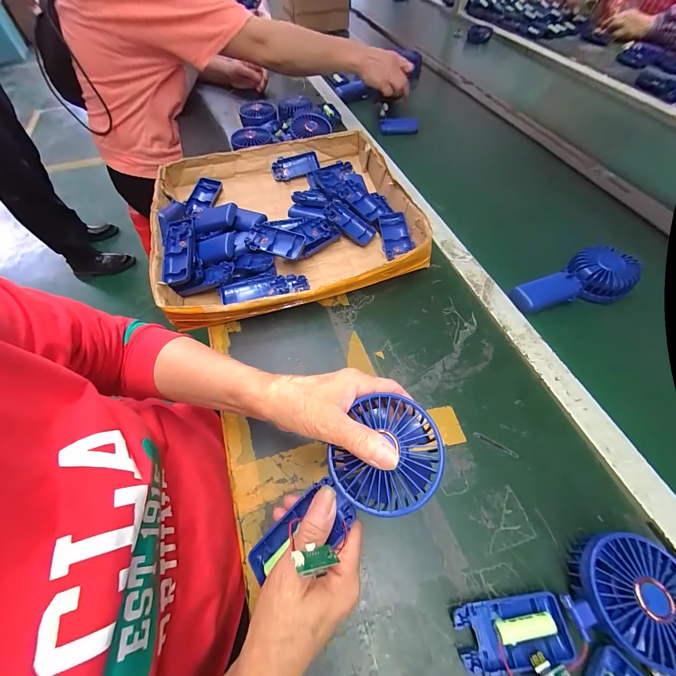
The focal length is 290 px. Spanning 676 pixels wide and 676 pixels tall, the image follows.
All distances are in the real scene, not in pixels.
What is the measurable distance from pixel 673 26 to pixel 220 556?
1.705m

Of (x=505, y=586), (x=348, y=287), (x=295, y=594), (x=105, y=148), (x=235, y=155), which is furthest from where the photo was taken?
(x=105, y=148)

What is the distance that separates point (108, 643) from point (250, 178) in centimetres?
65.0

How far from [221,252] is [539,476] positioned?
504 millimetres

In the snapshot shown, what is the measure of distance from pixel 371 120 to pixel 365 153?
254 millimetres

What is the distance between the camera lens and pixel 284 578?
20.2 centimetres

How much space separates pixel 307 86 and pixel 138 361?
2.927 feet

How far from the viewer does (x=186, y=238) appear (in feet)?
1.383

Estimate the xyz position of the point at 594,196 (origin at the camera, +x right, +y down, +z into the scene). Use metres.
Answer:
(0.541, -0.300, 0.617)

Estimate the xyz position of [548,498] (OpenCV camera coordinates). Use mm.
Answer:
(224, 170, 315)

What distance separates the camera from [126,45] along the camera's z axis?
56.0cm

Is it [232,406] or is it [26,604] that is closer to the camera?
[26,604]

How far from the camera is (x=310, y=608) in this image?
19.3 cm

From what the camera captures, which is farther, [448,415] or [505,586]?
[448,415]

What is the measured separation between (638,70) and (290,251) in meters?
1.208

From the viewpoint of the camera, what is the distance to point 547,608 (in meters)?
0.260

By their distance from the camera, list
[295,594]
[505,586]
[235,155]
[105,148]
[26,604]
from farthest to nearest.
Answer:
[105,148], [235,155], [505,586], [295,594], [26,604]

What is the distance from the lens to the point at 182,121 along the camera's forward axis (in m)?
0.702

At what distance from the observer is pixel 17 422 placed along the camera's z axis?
0.557 feet

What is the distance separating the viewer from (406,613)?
0.884 ft

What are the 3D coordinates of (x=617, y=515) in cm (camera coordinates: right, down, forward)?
(28.7, 18.2, 30.4)

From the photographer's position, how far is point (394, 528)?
30.4 cm
